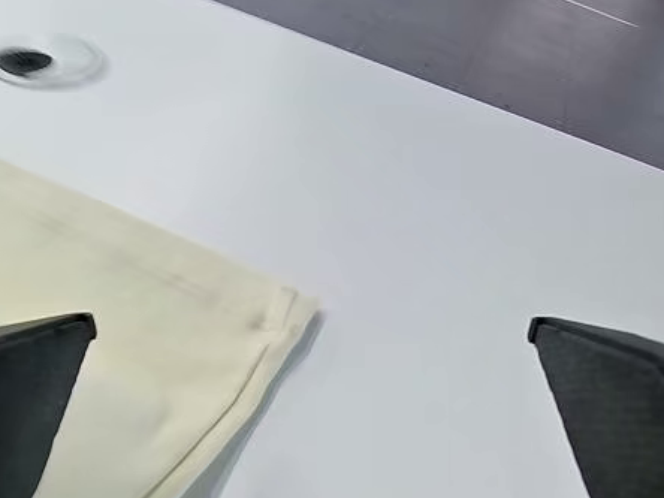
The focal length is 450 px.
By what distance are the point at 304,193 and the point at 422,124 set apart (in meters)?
0.11

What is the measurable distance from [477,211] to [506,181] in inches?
1.58

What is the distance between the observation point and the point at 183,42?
0.31 m

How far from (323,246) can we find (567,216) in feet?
0.48

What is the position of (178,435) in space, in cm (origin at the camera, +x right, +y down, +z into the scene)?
(-4.6, 5.6, 12.9)

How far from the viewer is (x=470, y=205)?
24.8 cm

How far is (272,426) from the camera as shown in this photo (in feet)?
0.45

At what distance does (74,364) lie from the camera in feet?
0.29

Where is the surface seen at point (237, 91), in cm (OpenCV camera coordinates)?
(-5.6, -9.1, 27.7)

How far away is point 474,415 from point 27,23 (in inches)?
12.97

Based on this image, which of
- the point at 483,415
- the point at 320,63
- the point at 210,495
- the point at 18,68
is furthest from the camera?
the point at 320,63

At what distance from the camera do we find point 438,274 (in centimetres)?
20.5

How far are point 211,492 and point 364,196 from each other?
155 mm

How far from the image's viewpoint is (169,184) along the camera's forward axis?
20.8 cm

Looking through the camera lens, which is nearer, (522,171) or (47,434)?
(47,434)

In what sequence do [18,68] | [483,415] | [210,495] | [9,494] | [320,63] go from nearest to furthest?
[9,494] < [210,495] < [483,415] < [18,68] < [320,63]

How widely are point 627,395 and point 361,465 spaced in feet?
0.29

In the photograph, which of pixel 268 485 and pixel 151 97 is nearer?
pixel 268 485

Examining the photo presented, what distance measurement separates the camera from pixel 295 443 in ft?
0.45

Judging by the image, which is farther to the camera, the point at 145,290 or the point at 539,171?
the point at 539,171

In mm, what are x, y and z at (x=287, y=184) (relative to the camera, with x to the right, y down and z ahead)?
(-22, -31, 227)

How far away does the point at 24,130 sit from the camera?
0.697ft

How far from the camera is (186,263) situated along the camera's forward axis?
177 millimetres
